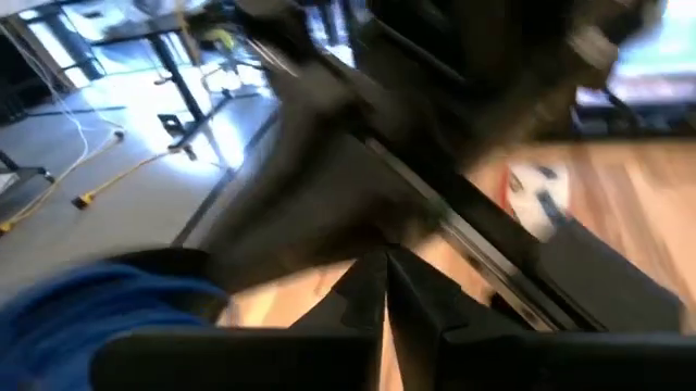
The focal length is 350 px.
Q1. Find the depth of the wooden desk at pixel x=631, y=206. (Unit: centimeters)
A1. 37.6 cm

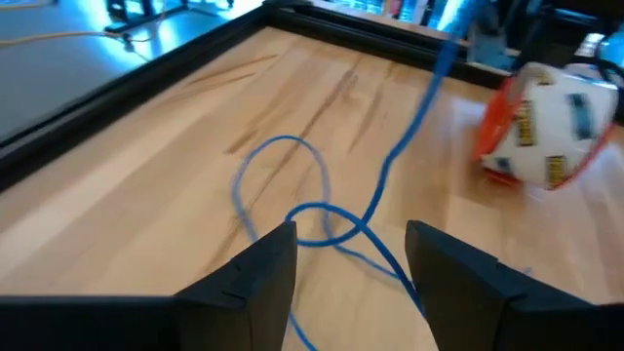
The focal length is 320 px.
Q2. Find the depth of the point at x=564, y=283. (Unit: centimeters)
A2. 20.5 cm

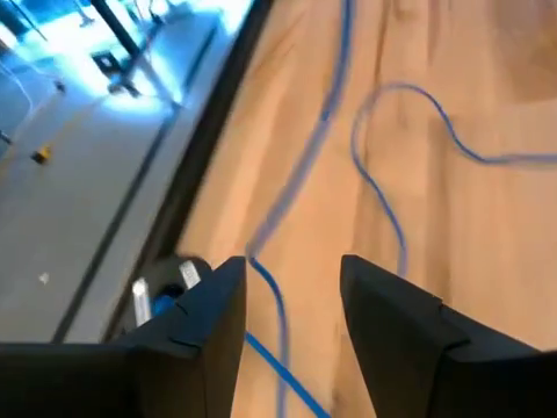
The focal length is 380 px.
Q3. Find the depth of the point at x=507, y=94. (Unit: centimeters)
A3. 27.7 cm

